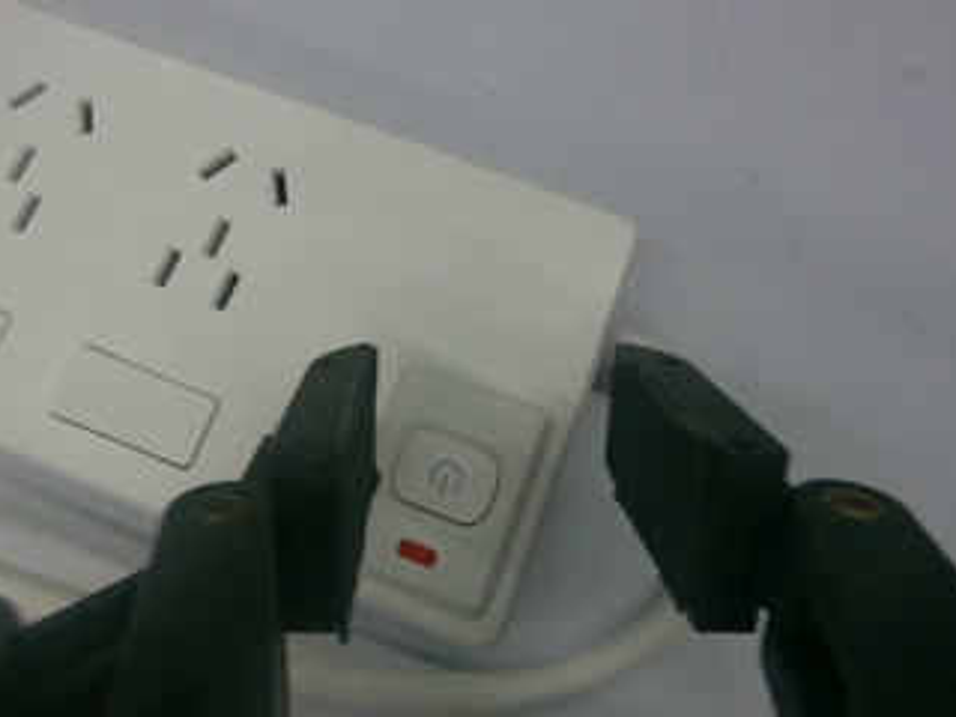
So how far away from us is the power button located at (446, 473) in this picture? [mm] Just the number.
113
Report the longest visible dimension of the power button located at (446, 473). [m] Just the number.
0.018
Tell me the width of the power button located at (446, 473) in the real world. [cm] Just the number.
1.2
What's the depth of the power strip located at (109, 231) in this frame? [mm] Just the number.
126
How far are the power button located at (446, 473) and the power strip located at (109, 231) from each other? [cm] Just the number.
8.0
